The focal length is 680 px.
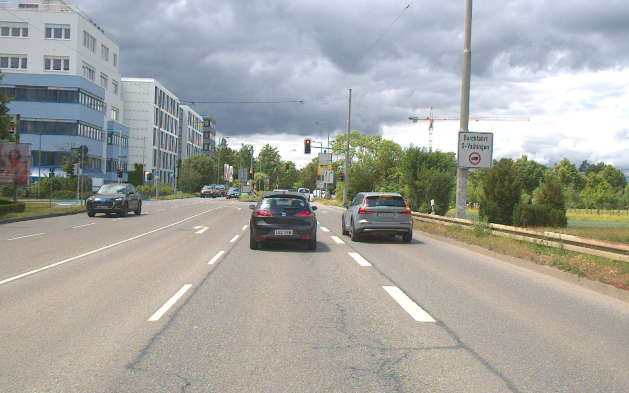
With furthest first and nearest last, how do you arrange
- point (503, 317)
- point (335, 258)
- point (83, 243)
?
point (83, 243) → point (335, 258) → point (503, 317)

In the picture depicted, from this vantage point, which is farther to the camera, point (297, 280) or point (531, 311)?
point (297, 280)

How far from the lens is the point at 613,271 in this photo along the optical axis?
11088mm

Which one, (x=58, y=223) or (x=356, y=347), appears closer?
(x=356, y=347)

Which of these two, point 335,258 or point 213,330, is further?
point 335,258

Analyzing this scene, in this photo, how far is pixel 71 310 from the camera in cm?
851

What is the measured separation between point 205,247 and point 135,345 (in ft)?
37.0

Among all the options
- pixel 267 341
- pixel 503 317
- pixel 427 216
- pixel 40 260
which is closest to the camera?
pixel 267 341

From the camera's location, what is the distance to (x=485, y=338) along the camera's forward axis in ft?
24.1

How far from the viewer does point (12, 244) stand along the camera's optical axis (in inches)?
714

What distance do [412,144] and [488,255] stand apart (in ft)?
52.5

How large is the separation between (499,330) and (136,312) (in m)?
4.39

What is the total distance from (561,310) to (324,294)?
331 cm

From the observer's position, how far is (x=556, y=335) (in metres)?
7.44

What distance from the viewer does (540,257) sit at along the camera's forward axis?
13790 mm

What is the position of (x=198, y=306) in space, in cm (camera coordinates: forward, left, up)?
(888, 153, -138)

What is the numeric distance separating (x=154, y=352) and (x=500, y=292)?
6.04 metres

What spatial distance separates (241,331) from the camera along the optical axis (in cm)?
737

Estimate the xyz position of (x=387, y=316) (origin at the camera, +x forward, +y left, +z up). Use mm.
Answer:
(8445, -908, -1427)

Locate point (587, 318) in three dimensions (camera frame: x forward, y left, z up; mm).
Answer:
(8433, -3404, -1452)

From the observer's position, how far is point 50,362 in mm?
5927

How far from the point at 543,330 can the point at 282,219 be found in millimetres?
9503

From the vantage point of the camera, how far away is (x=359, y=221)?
65.7 ft
